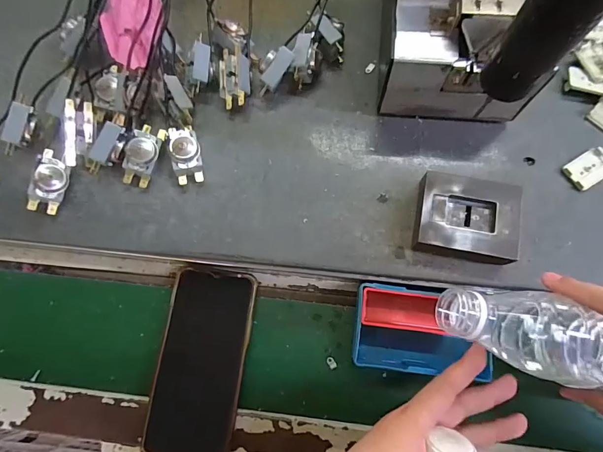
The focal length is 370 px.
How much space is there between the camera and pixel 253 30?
38.9 cm

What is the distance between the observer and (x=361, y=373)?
338 millimetres

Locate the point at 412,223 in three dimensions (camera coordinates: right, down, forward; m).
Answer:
(0.100, -0.002, 0.336)

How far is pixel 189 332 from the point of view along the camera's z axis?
343mm

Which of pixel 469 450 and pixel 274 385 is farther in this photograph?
pixel 274 385

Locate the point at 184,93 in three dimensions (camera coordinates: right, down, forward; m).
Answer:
(-0.112, -0.127, 0.355)

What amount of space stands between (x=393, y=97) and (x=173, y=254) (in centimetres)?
24.4

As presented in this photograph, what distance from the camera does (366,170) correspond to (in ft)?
1.155

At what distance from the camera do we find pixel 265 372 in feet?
1.116

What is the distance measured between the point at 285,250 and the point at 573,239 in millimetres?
251

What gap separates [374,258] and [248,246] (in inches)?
4.47

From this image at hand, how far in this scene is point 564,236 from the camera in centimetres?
32.5

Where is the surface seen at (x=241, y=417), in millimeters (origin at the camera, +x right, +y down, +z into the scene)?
(-53, 170, 330)

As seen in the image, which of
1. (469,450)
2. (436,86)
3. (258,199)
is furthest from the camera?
(258,199)

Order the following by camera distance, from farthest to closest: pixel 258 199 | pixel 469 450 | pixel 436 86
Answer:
pixel 258 199
pixel 436 86
pixel 469 450

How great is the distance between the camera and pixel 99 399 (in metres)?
0.338

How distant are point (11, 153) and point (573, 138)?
1.748 ft

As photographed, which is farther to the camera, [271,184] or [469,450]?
[271,184]

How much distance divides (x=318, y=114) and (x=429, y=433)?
0.935ft

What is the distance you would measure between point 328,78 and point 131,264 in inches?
10.69

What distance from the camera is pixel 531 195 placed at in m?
0.336

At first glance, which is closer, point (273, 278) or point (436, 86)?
point (436, 86)

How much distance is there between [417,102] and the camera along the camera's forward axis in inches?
13.10
